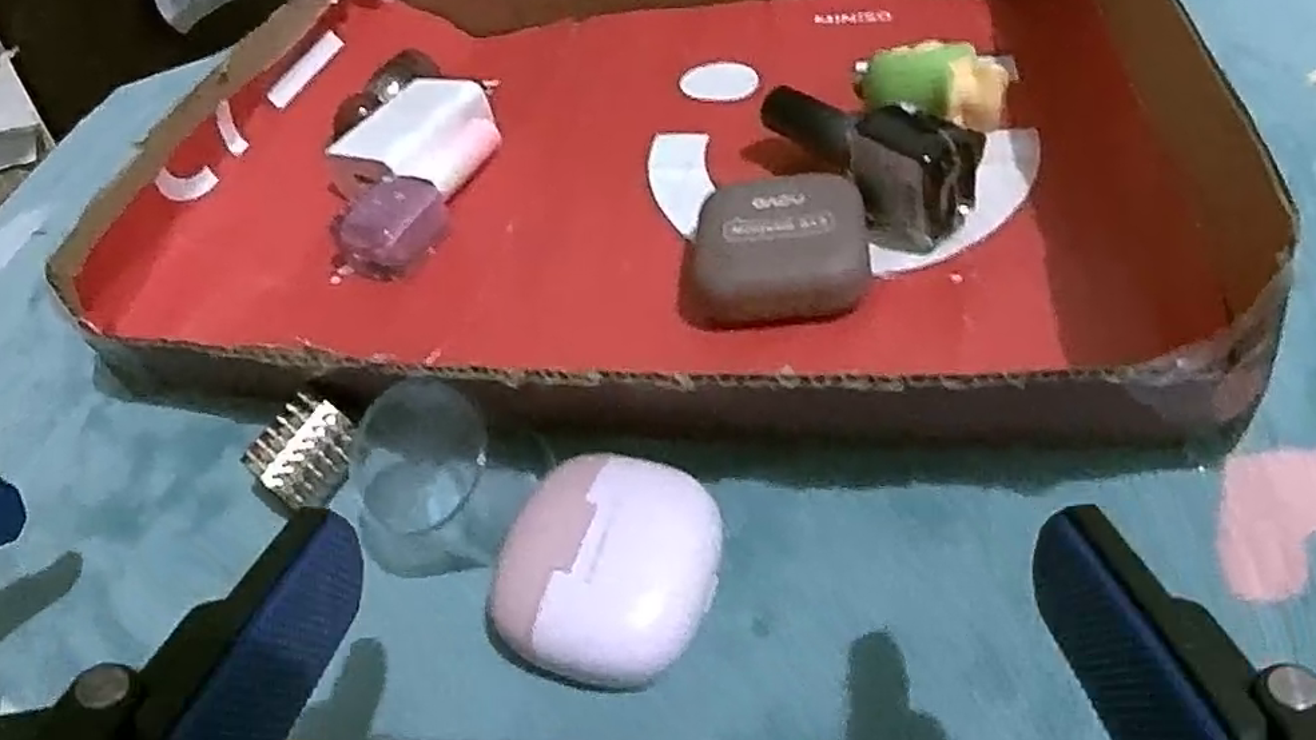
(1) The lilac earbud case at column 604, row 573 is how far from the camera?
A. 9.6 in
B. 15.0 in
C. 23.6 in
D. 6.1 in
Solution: D
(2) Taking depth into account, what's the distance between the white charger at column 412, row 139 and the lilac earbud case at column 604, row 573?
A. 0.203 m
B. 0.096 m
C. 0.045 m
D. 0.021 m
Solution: A
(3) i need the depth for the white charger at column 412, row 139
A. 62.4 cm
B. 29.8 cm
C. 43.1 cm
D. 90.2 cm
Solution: B
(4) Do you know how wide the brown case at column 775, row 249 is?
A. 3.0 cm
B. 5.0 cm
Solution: B
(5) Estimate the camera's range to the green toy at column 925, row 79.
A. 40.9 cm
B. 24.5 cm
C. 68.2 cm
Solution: B
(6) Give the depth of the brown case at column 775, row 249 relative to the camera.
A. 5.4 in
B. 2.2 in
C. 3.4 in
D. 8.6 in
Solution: D
